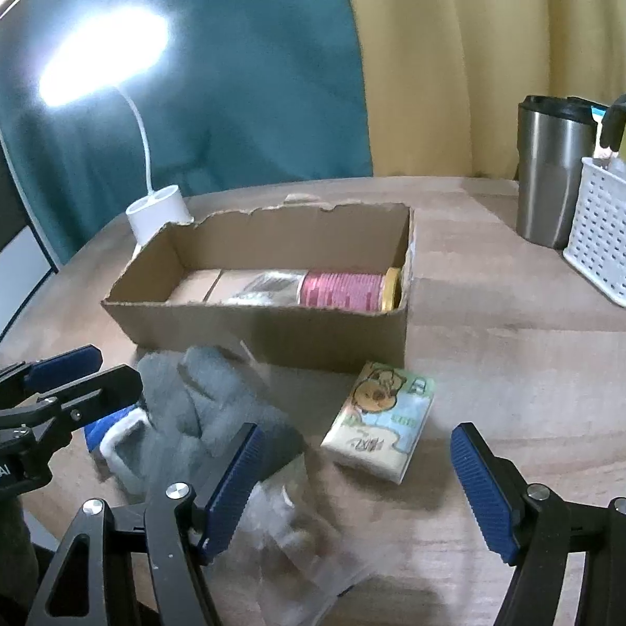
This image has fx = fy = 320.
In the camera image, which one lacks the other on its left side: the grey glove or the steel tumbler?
the grey glove

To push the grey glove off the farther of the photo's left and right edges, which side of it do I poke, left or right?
left

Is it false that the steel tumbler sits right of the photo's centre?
no

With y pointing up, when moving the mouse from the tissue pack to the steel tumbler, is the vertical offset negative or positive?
positive

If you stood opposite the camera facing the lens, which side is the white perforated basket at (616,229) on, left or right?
left

